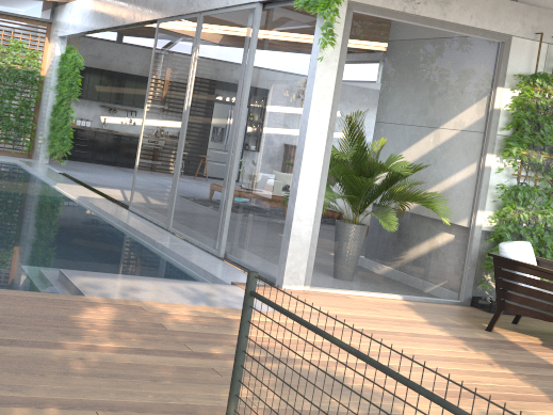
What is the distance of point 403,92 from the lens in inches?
351

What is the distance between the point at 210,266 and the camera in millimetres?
9397

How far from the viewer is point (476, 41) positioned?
917 cm

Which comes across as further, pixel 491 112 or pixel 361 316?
pixel 491 112

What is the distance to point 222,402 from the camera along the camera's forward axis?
4.79 m

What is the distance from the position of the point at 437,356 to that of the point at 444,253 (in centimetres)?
264

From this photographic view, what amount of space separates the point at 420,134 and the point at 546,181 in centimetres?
133

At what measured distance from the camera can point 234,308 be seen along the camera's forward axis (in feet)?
23.8

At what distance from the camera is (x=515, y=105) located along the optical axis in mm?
9265

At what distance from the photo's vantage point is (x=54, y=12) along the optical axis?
20.4 metres

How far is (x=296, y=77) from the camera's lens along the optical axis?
9.02 metres

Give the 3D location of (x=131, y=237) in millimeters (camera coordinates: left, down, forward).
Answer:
(1691, 349, 10990)

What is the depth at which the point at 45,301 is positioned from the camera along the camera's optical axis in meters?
6.37

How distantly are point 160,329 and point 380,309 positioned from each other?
2744 millimetres

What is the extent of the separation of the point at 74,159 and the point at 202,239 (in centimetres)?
1254

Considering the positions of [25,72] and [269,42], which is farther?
[25,72]

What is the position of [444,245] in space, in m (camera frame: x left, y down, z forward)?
(-1.61, 0.36, 9.32)

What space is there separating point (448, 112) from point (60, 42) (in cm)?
1266

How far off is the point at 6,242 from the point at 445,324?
4.19 meters

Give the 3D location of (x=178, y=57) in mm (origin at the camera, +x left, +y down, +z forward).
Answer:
(1269, -1949, 12115)

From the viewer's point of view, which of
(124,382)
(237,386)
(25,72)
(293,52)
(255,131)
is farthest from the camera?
(25,72)

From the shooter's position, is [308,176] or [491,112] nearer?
[308,176]

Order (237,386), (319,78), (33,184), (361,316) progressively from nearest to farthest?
(237,386)
(361,316)
(319,78)
(33,184)
